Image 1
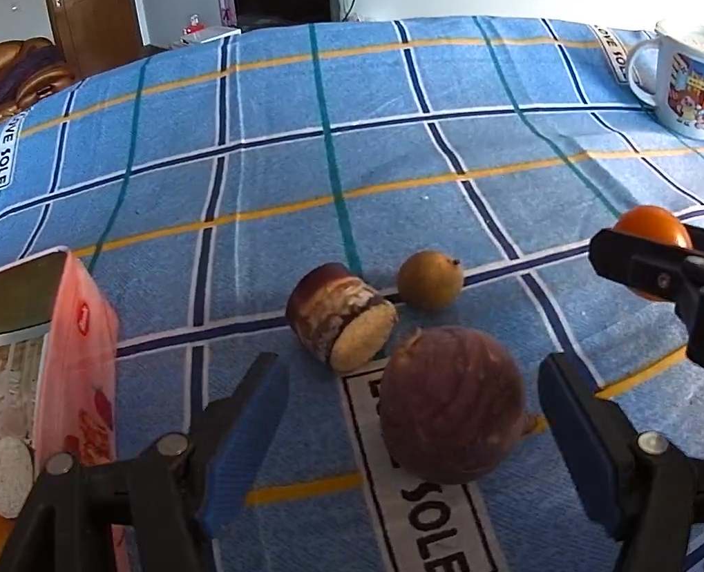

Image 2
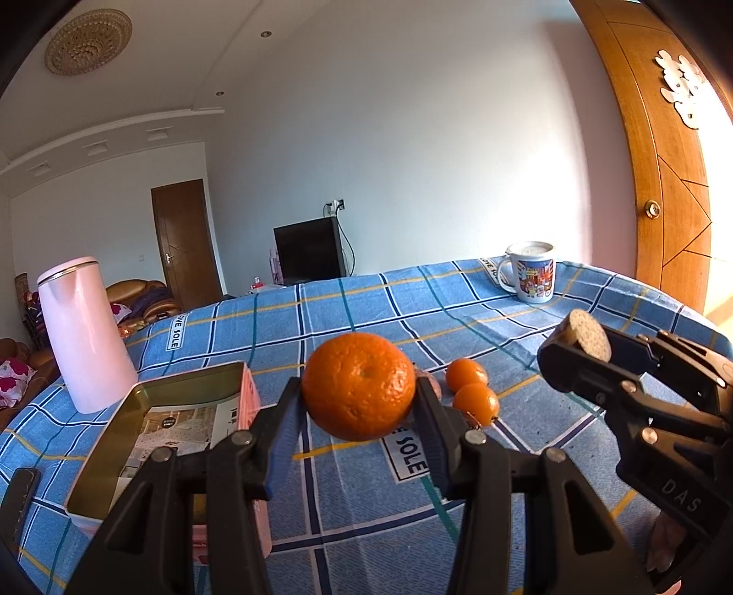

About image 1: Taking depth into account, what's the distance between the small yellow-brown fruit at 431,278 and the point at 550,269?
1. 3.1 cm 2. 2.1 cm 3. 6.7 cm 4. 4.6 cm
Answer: 3.
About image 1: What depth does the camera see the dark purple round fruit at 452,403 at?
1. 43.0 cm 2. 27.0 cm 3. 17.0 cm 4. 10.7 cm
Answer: 4.
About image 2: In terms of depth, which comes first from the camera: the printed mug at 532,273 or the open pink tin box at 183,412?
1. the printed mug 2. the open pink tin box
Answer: 2.
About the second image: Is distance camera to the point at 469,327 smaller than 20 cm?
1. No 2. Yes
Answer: 1.
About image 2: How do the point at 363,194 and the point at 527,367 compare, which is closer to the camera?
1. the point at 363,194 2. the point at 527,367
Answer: 2.
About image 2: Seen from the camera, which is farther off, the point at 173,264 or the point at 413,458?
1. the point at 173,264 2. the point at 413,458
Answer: 1.
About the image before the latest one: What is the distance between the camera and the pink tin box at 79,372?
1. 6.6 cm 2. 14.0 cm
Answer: 2.
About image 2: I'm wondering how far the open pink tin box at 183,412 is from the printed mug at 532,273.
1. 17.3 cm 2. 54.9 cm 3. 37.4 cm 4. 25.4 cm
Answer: 2.
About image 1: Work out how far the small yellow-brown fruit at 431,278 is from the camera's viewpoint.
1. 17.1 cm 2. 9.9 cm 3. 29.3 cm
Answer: 1.
